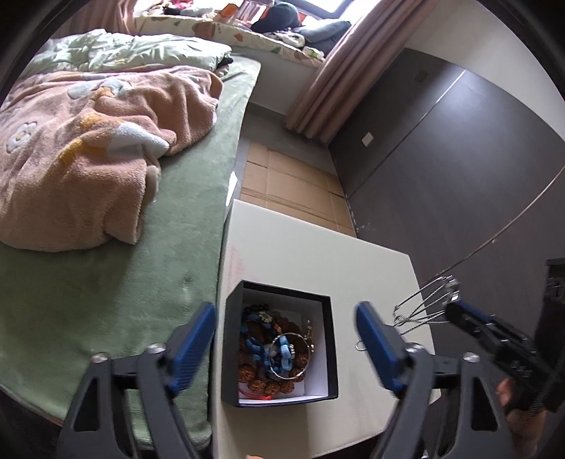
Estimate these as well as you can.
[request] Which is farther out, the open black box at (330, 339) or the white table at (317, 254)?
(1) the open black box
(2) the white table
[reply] 2
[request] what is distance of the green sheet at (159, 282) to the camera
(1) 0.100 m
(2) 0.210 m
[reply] 2
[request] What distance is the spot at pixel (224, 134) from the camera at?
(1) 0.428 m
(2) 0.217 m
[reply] 1
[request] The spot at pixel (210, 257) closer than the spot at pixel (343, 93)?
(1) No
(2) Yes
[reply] 2
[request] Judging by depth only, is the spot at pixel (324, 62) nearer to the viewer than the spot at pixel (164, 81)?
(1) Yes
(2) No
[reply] 2
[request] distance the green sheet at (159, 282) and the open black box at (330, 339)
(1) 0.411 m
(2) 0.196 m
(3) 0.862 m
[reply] 2
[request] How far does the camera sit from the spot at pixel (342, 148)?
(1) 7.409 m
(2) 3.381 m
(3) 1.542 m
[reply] 3
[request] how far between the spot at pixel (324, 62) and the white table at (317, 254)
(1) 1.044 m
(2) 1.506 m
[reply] 2
